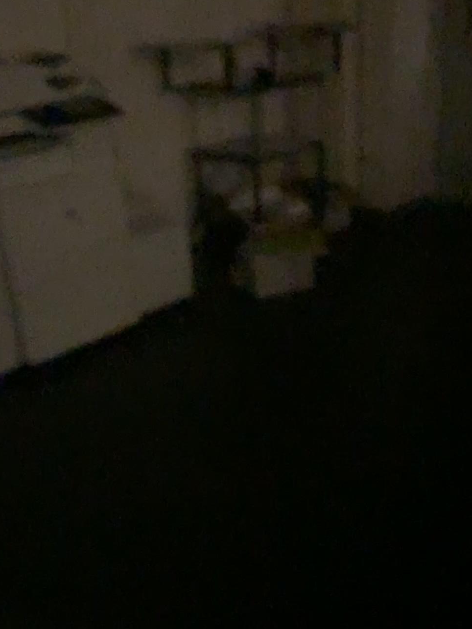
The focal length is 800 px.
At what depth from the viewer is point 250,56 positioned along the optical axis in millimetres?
4571

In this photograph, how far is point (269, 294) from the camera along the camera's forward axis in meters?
3.81

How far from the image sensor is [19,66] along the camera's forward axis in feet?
11.1

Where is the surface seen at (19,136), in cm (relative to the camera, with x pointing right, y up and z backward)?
(-83, 68, -303)

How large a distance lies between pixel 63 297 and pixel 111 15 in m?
1.60

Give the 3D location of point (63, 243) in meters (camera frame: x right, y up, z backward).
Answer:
(-0.69, 0.29, -3.18)

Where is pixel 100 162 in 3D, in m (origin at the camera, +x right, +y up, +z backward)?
(-0.55, 0.62, -3.22)

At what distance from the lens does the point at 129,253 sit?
11.4 feet

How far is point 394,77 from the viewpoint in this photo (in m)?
4.50

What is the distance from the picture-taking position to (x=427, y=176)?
5.05 m

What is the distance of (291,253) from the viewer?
3.79m

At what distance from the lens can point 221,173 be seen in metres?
4.77

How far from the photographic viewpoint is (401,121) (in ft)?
15.3
